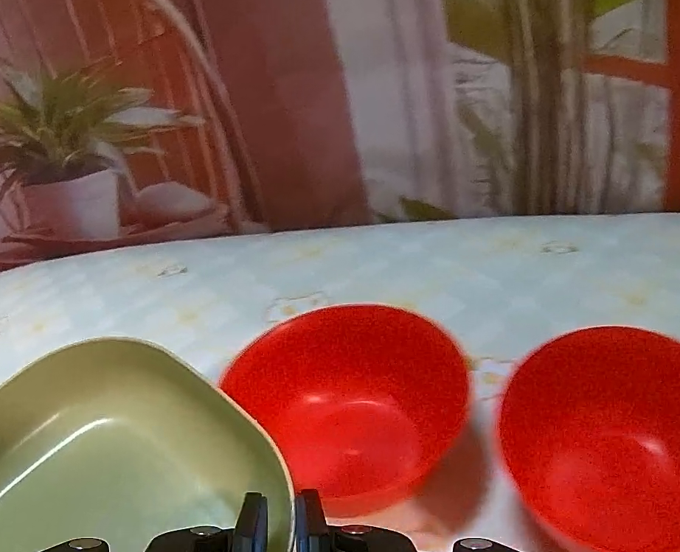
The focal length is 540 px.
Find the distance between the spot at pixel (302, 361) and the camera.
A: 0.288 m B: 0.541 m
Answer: A: 0.288 m
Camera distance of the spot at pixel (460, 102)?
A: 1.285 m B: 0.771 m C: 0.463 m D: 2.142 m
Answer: C: 0.463 m
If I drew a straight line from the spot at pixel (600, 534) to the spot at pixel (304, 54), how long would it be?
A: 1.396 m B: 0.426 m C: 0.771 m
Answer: B: 0.426 m
